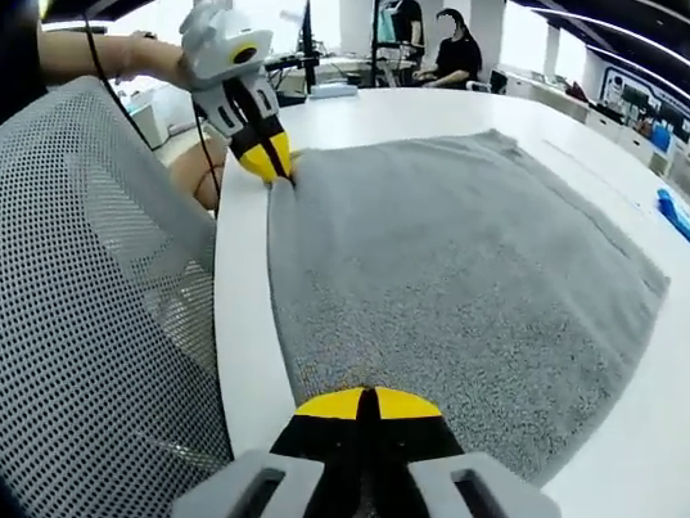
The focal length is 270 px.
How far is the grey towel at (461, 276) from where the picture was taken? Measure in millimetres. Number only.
166
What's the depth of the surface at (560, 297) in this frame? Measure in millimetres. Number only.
145
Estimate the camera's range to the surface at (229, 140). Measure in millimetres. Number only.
225
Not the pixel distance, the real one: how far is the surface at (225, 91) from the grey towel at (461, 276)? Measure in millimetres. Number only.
269
